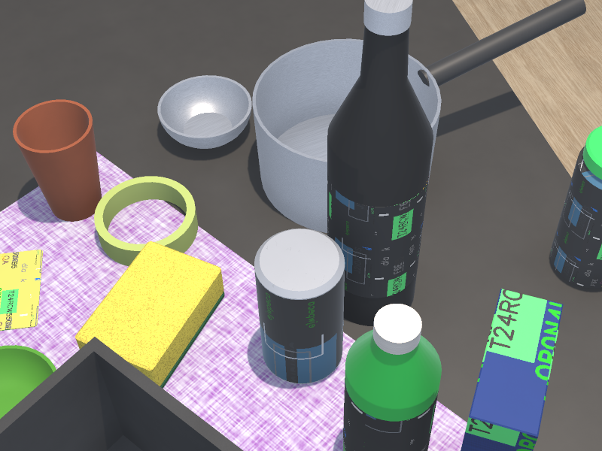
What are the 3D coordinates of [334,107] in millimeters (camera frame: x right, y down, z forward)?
(34, -121, 928)

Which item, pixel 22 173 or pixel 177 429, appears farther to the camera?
pixel 22 173

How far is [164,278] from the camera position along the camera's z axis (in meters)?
0.750

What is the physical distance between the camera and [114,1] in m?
1.079

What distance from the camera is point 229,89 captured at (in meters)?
0.930

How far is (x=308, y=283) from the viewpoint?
2.097 feet

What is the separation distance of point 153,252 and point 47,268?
0.366 ft

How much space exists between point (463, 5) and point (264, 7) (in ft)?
4.222

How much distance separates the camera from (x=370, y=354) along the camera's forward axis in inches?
22.77

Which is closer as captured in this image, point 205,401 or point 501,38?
point 205,401

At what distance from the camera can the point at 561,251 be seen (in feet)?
2.530

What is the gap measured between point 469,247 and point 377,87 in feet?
0.880

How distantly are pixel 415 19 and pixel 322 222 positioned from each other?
13.46 inches

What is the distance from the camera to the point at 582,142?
191.0 cm

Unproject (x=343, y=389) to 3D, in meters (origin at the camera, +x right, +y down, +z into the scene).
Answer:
(0.034, 0.131, 0.721)

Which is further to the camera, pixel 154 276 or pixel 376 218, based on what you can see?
pixel 154 276

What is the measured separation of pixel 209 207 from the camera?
857 mm
